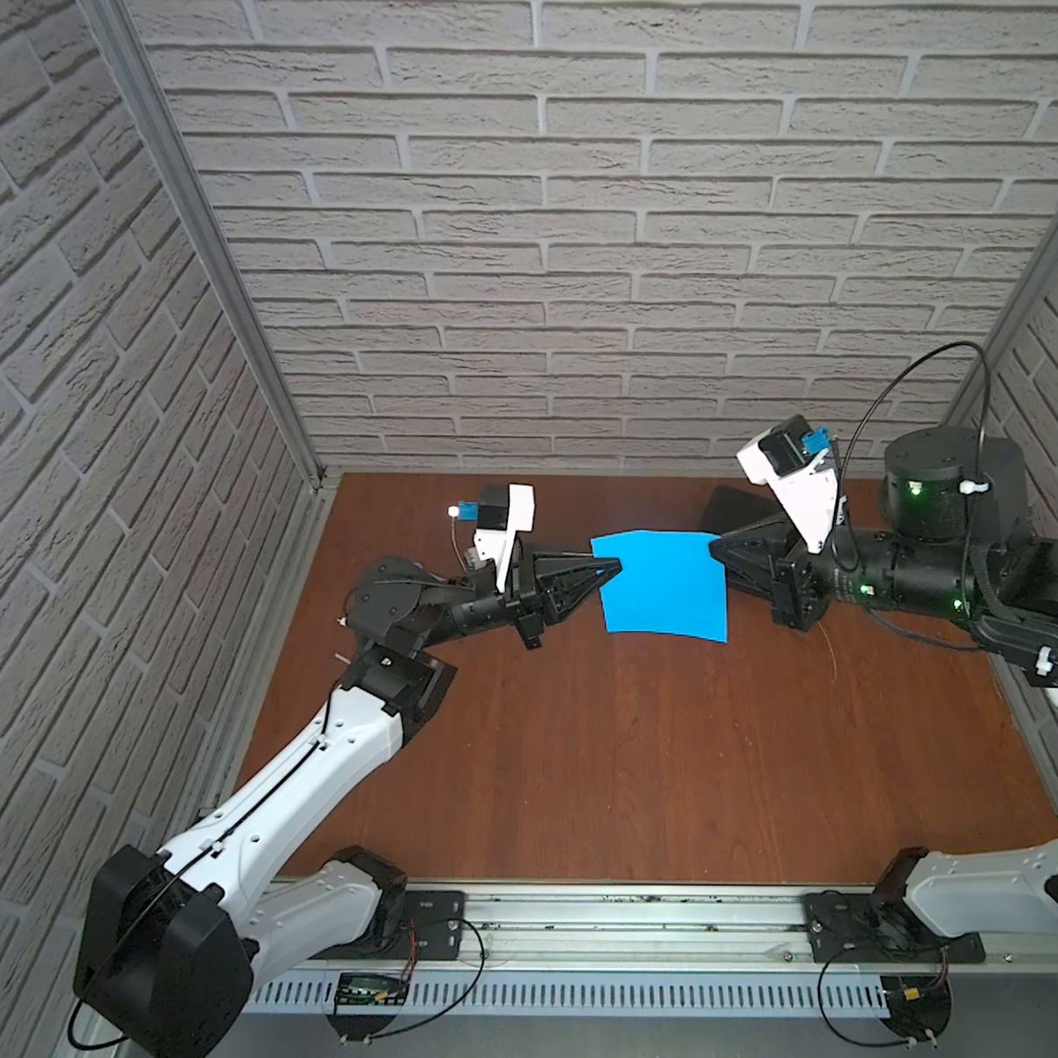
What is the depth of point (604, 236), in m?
0.92
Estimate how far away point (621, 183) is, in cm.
85.8
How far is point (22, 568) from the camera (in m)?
0.62
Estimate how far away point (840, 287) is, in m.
0.98
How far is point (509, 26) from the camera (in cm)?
72.1
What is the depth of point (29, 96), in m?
0.62
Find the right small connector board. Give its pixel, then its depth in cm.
(918, 1004), 70.6 cm
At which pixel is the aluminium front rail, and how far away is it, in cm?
(512, 927), 77.1 cm
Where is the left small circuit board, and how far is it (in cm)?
(373, 989), 73.8 cm
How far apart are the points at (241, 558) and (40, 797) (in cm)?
44.0
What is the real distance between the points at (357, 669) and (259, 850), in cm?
16.4
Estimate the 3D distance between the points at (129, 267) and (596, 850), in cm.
91.5
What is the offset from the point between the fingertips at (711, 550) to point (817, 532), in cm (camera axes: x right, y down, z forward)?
6.1, -1.5, -8.2
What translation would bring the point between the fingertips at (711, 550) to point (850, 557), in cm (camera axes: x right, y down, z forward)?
7.6, 0.3, -10.6
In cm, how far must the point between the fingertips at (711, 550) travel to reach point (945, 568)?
18.8
